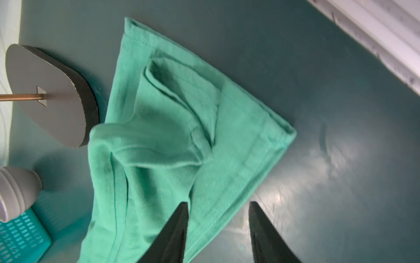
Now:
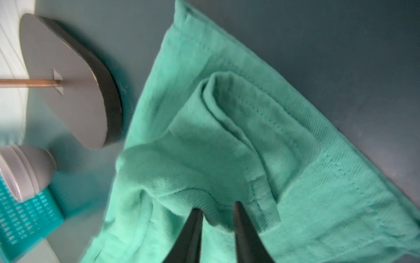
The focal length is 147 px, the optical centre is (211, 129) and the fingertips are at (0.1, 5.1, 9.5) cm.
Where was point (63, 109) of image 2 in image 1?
[47, 120]
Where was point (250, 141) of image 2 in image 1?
[184, 104]
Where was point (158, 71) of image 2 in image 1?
[119, 68]
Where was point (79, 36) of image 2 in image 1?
[59, 57]
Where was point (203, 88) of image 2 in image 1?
[145, 69]
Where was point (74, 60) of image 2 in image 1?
[56, 74]
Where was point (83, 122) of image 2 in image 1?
[65, 126]
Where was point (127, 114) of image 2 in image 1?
[102, 111]
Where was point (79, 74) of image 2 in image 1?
[61, 88]
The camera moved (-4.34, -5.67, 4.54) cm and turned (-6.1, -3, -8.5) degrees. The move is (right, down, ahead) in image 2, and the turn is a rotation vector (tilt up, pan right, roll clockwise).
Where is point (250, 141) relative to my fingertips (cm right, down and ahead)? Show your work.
Match in image 1: (184, 104)
Lens distortion: small
Without the rotation = (184, 104) rotated by (6.1, 3, 8.5) degrees = (197, 85)
Parallax in y = 85 - 141 = -56 px
Pixels from centre = 85 - 129 = -44 px
Depth = (focal length × move down - pixels from centre × move ahead) / parallax = (147 × (-5.67) - (-44) × 4.54) / (-56) = (-833.49 - (-199.76)) / (-56) = -633.73 / (-56) = 11.3 cm
Right of the camera = (x - centre x) × depth / focal length = (250 - 211) × 11.3 / 147 = 3.0 cm
Down from the camera = (y - centre y) × depth / focal length = (141 - 129) × 11.3 / 147 = 0.9 cm
From the fingertips = (right, down, depth) - fingertips = (3.0, 0.9, 11.3) - (0.1, 5.1, 9.5) = (2.9, -4.2, 1.8) cm
Is that point where the fingertips would close? no
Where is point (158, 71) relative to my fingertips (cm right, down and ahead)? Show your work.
Match in image 1: (119, 68)
Lens distortion: small
Without the rotation = (119, 68) rotated by (6.1, 3, 8.5) degrees = (136, 38)
Parallax in y = 38 - 71 = -33 px
Pixels from centre = 38 - 129 = -91 px
Depth = (focal length × move down - pixels from centre × move ahead) / parallax = (147 × (-5.67) - (-91) × 4.54) / (-33) = (-833.49 - (-413.14)) / (-33) = -420.35 / (-33) = 12.7 cm
Right of the camera ≈ -4.6 cm
Down from the camera ≈ -4.7 cm
From the fingertips = (right, down, depth) - fingertips = (-4.6, -4.7, 12.7) - (0.1, 5.1, 9.5) = (-4.7, -9.8, 3.2) cm
Is that point where the fingertips would close? no
